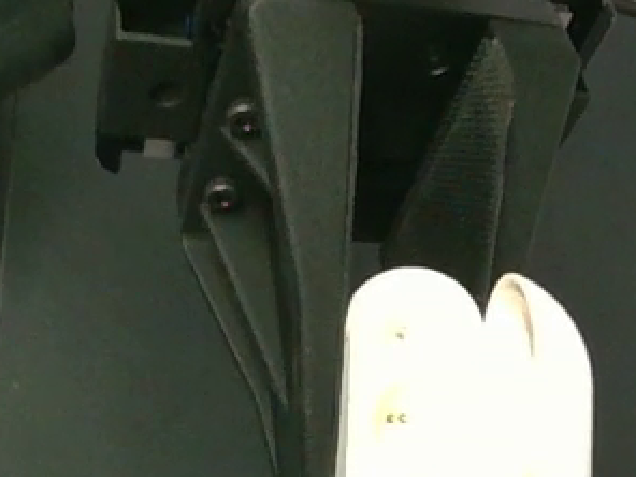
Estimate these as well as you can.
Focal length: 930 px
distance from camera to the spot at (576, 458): 145 mm
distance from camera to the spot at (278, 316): 181 mm
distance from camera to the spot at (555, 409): 146 mm
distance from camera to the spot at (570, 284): 656 mm
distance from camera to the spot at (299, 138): 162 mm
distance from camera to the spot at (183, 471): 492 mm
